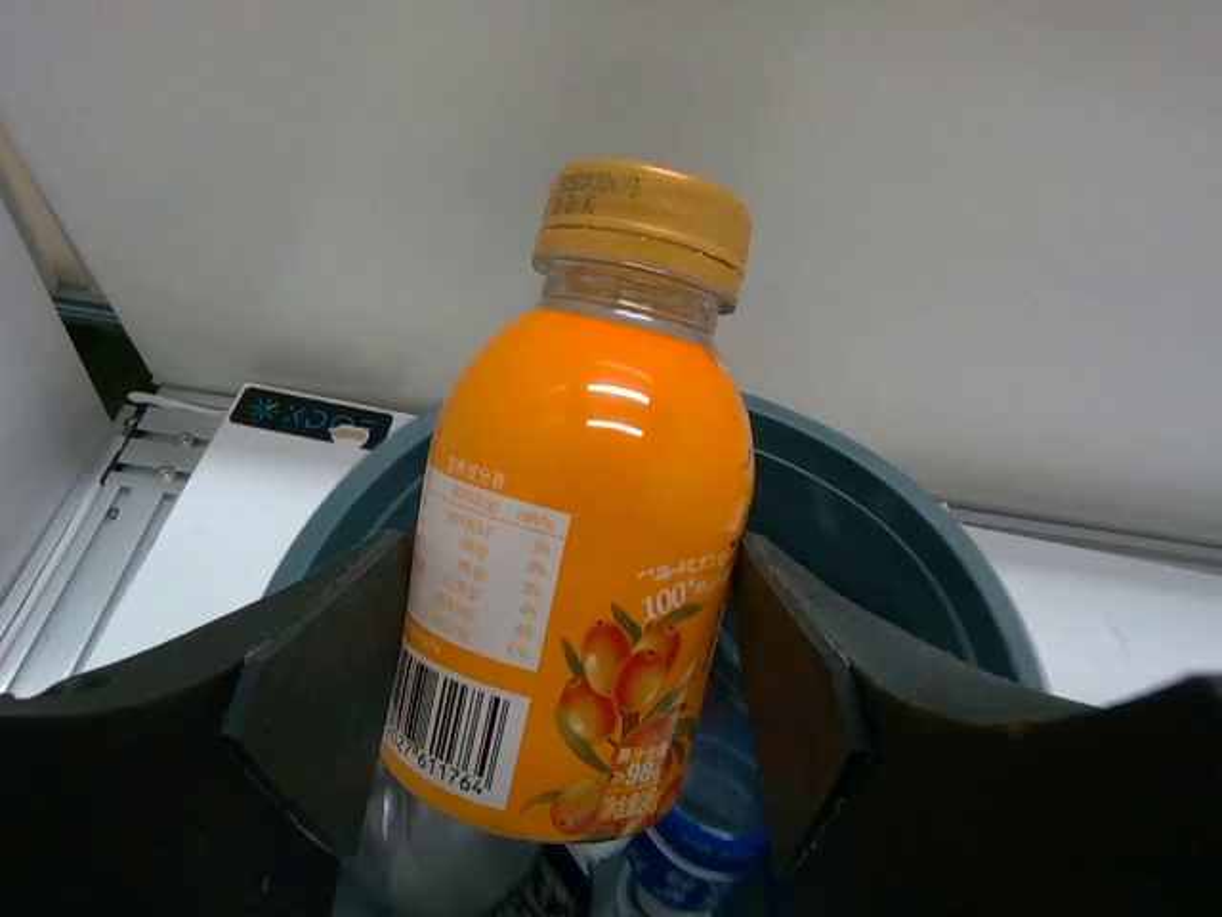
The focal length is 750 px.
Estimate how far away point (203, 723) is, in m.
0.07
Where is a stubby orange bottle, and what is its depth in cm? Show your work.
Position in the image: (587, 497)
Edges: (510, 836), (658, 168)
Span in pixels = √((658 - 510)² + (836 - 168)²) = 684 px
Physical span ≈ 11.0 cm
Depth = focal length × physical span / span in pixels = 750 × 11.0 / 684 = 12.1 cm
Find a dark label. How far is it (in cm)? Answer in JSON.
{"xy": [264, 409], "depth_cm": 53.4}
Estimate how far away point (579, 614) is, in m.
0.11
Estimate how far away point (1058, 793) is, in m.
0.05
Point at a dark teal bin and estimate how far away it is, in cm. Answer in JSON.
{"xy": [850, 516], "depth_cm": 26.6}
